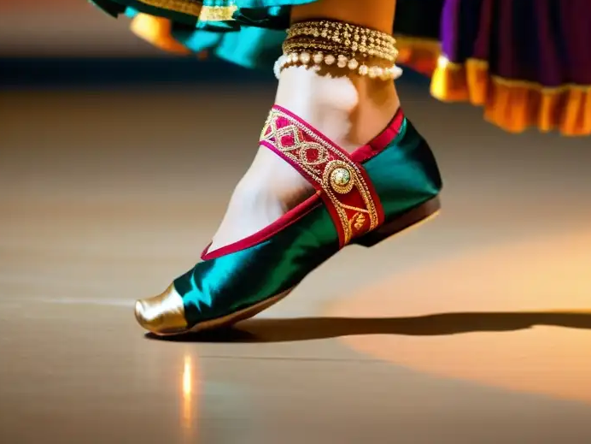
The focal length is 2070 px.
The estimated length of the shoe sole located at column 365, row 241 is 0.2m.
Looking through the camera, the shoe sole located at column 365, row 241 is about 1.5m away.
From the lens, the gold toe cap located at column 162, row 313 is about 1.5m away.
